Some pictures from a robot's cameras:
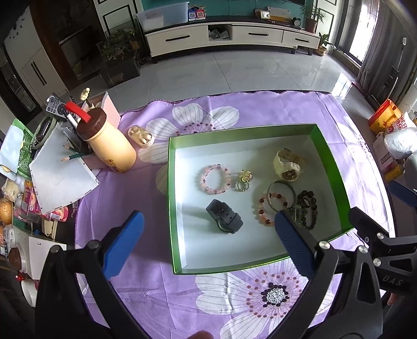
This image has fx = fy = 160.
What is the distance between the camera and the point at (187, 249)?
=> 238 mm.
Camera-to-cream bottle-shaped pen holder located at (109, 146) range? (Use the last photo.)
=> 250 mm.
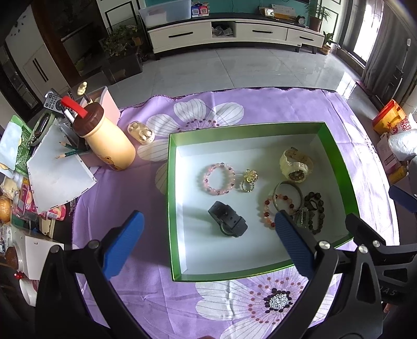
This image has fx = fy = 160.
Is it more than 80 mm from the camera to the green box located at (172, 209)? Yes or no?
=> Yes.
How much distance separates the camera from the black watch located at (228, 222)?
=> 183 mm.
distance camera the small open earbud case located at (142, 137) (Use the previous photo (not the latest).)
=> 337 mm.
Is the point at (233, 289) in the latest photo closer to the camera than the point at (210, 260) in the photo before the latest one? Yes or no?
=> Yes.
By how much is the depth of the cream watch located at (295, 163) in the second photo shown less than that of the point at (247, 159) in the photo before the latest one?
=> 72 mm.
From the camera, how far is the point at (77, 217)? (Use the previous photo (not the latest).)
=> 262 mm.
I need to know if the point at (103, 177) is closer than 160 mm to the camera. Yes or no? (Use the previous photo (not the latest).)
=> No.
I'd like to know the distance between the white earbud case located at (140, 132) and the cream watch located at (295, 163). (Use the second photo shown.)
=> 309 mm.
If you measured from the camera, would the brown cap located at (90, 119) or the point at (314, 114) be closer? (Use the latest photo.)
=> The brown cap located at (90, 119).
